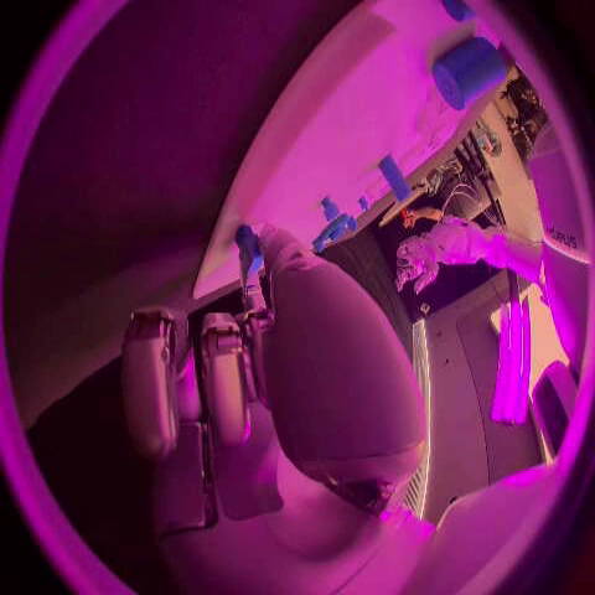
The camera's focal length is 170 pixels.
> please estimate depth for the point at [389, 160]
[cm] A rough figure will do. Digits only.
12
> What distance separates the point at [231, 254] from the camera (cm)? A rough figure will do. Digits only.
15
> Give the 3D distance separating the point at [171, 300] and the point at [296, 161]. [cm] A rough figure will do. Digits only.
16
> How far away does the point at [296, 161] sit from the point where this was shot (cm)? A rough figure will do. Digits only.
7
> From this vantage point, how far off is the point at [224, 177] (cm)? A rough figure will do. Digits only.
8
> How far into the scene is the point at [285, 216], counting from the camera (cm)? A rough figure will do. Digits only.
12
> Figure out the depth difference between the point at [171, 300] and the closer point at [348, 165]
[cm] A rough figure will do. Digits only.
4
